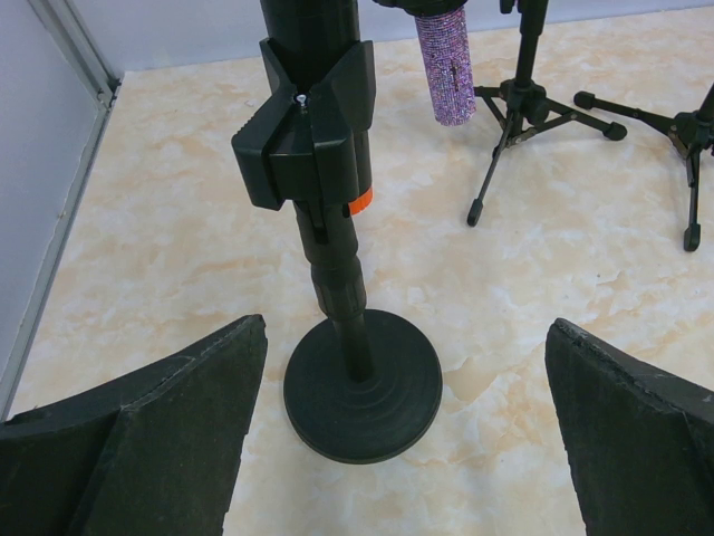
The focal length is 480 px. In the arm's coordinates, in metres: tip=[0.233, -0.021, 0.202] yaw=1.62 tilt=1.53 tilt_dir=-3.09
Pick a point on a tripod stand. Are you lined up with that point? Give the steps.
Tripod stand: at (696, 131)
Spot straight below the gripper: (416, 487)
Error right in the picture: about 0.258 m
Error up in the picture: about 0.284 m
Picture right, in the arm's axes = (cos(yaw), sin(yaw)) = (cos(1.62), sin(1.62)) = (-0.049, 0.999)
Picture up, in the arm's axes = (-sin(yaw), cos(yaw)) = (-0.999, -0.049)
Move = error right * picture right + error up * picture up = 0.258 * (-0.049, 0.999) + 0.284 * (-0.999, -0.049) = (-0.296, 0.244) m
Target = tip + move = (0.233, -0.021) + (-0.296, 0.244) = (-0.063, 0.223) m
Length of the move = sqrt((-0.296)^2 + 0.244^2) = 0.384 m
Lined up (within 0.02 m)? 0.384 >= 0.02, so no
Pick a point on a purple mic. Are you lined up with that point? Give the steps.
Purple mic: at (436, 28)
Spot straight below the gripper: (416, 487)
Error right in the picture: about 0.025 m
Error up in the picture: about 0.290 m
Picture right, in the arm's axes = (cos(yaw), sin(yaw)) = (cos(1.62), sin(1.62)) = (-0.049, 0.999)
Picture up, in the arm's axes = (-sin(yaw), cos(yaw)) = (-0.999, -0.049)
Move = error right * picture right + error up * picture up = 0.025 * (-0.049, 0.999) + 0.290 * (-0.999, -0.049) = (-0.291, 0.011) m
Target = tip + move = (0.233, -0.021) + (-0.291, 0.011) = (-0.058, -0.010) m
Length of the move = sqrt((-0.291)^2 + 0.011^2) = 0.291 m
Lined up (within 0.02 m)? 0.291 >= 0.02, so no
